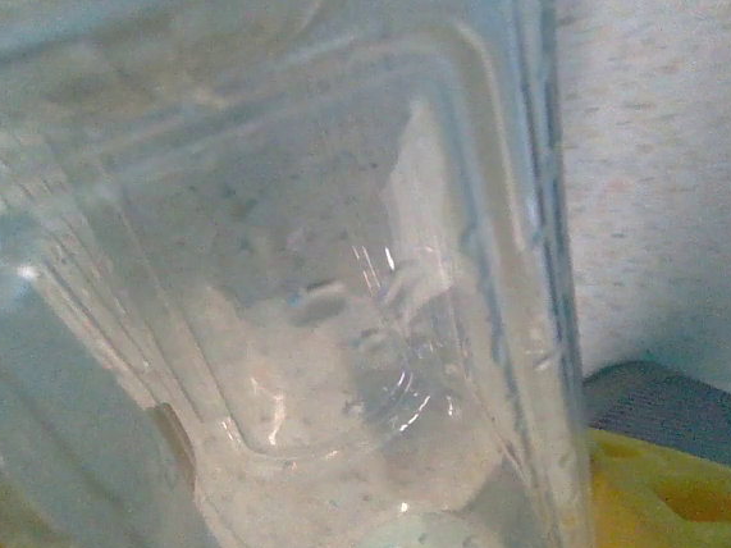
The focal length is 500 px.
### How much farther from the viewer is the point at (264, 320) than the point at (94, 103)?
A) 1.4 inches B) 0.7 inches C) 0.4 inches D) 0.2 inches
A

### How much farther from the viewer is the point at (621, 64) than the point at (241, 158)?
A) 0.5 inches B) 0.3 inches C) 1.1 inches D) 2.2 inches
D

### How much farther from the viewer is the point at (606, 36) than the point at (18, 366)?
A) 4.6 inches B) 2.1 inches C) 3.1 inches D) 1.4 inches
B

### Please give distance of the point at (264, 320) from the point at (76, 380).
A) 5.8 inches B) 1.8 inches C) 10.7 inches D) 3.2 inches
B

